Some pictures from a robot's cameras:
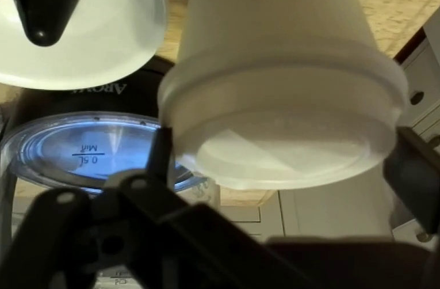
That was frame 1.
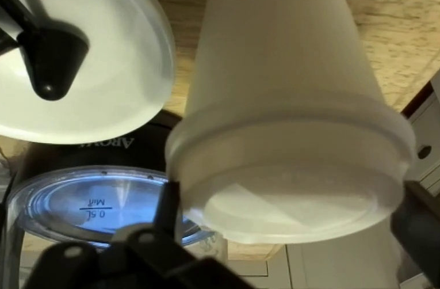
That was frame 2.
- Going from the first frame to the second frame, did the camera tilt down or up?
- up
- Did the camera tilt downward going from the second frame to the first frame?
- yes
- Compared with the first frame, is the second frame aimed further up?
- yes
